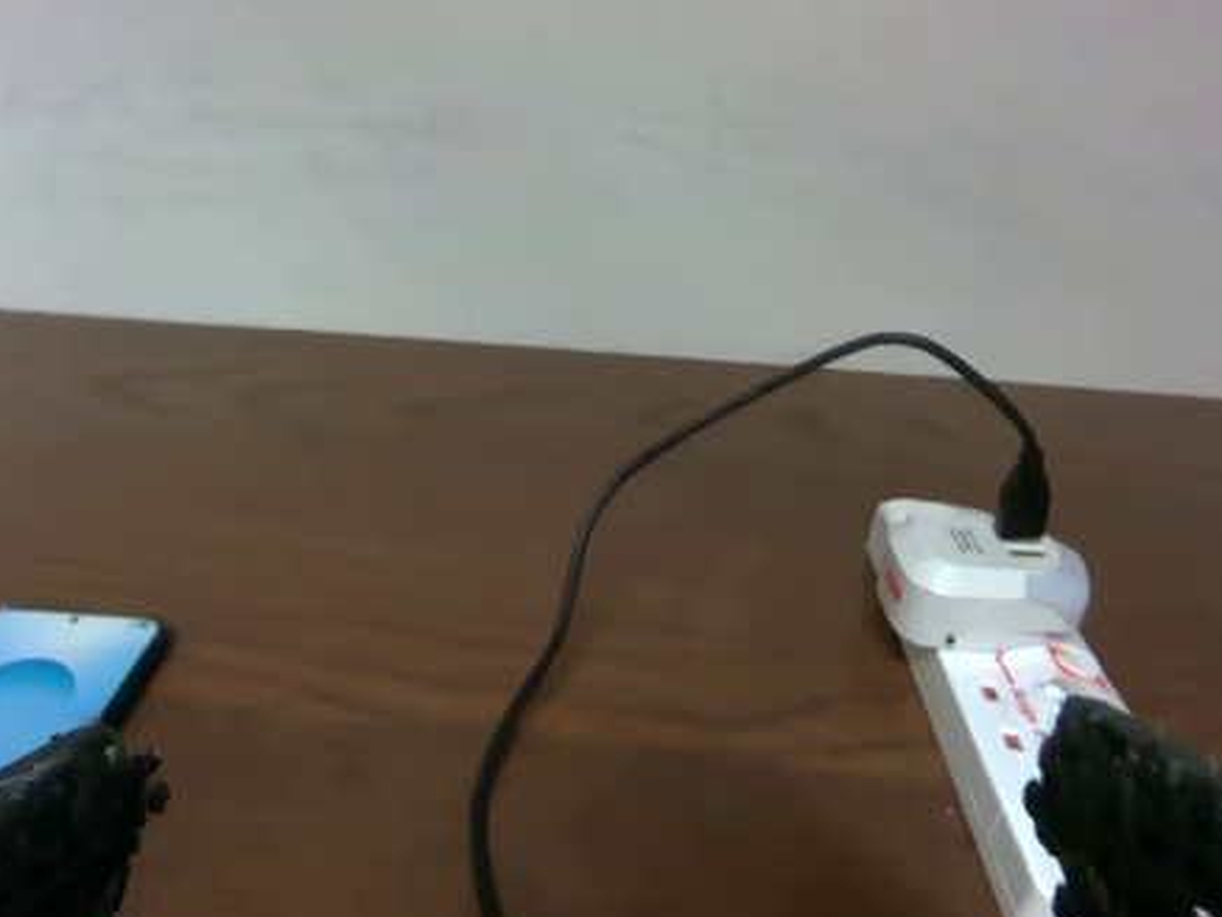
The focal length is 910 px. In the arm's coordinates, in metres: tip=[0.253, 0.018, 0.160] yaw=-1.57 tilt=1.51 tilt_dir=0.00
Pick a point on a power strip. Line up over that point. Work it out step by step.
Power strip: pixel (982, 596)
Spot straight below the gripper: below the image
Offset right in the image ~ 0.149 m
Offset up in the image ~ 0.193 m
Image right, in the arm's axes = (cos(yaw), sin(yaw)) = (cos(-1.57), sin(-1.57)) = (0.001, -1.000)
Image up, in the arm's axes = (-sin(yaw), cos(yaw)) = (1.000, 0.001)
Move = offset right * image right + offset up * image up = 0.149 * (0.001, -1.000) + 0.193 * (1.000, 0.001) = (0.193, -0.149) m
New position = tip + move = (0.253, 0.018) + (0.193, -0.149) = (0.446, -0.131) m
Distance to move = sqrt(0.193**2 + (-0.149)**2) = 0.244 m
Lined up already (within 0.02 m)? 0.244 >= 0.02, so no
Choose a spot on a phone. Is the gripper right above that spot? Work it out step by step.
Phone: pixel (46, 672)
Spot straight below the gripper: below the image
Offset right in the image ~ -0.185 m
Offset up in the image ~ 0.186 m
Image right, in the arm's axes = (cos(yaw), sin(yaw)) = (cos(-1.57), sin(-1.57)) = (0.001, -1.000)
Image up, in the arm's axes = (-sin(yaw), cos(yaw)) = (1.000, 0.001)
Move = offset right * image right + offset up * image up = -0.185 * (0.001, -1.000) + 0.186 * (1.000, 0.001) = (0.186, 0.185) m
New position = tip + move = (0.253, 0.018) + (0.186, 0.185) = (0.439, 0.203) m
Distance to move = sqrt(0.186**2 + 0.185**2) = 0.262 m
Lined up (within 0.02 m)? 0.262 >= 0.02, so no
